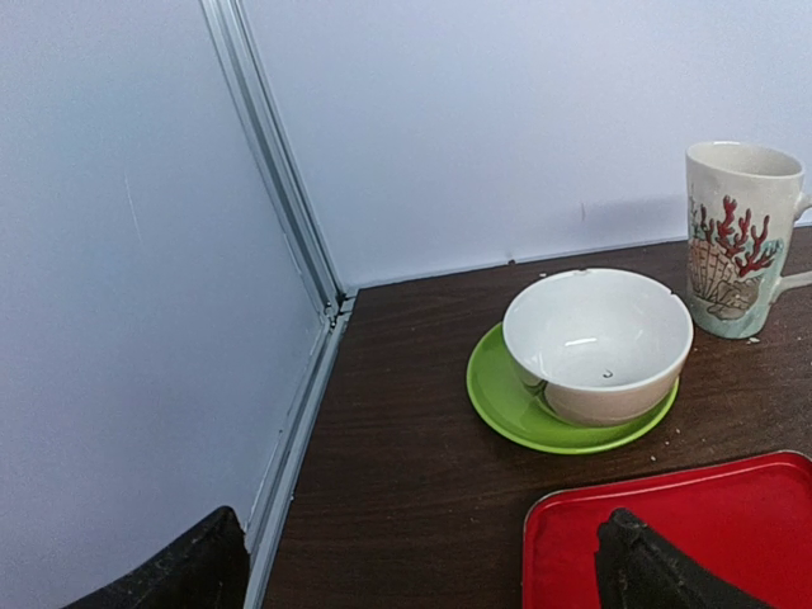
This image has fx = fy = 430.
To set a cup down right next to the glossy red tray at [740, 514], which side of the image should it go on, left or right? Right.
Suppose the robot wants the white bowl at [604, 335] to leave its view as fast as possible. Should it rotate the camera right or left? Left.
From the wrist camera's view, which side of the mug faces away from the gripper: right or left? Right.
